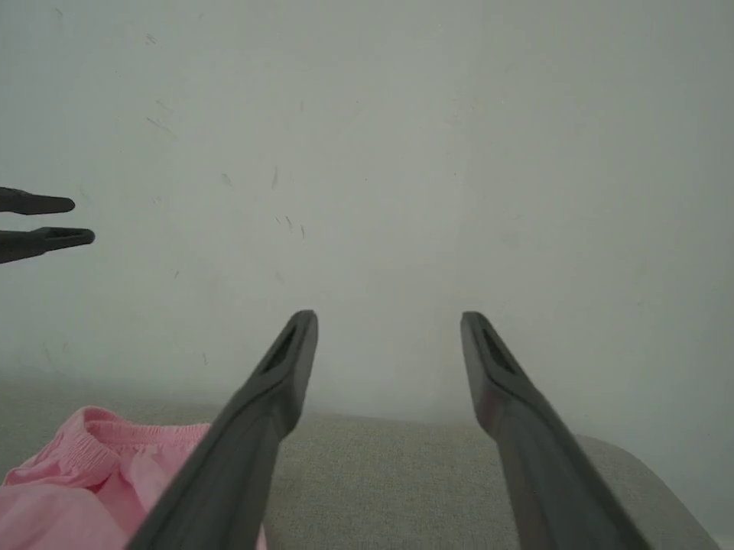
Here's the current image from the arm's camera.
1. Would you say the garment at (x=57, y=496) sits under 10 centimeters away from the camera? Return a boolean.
false
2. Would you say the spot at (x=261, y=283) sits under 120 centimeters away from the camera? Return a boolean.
true
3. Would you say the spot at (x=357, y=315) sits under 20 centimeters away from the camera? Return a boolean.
false
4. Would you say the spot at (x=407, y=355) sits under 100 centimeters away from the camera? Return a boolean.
true
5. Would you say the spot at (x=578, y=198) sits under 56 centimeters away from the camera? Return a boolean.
true
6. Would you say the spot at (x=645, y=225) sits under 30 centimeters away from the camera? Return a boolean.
false
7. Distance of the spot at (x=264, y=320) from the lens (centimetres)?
approx. 53 centimeters
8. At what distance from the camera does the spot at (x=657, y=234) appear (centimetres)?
approx. 44 centimeters
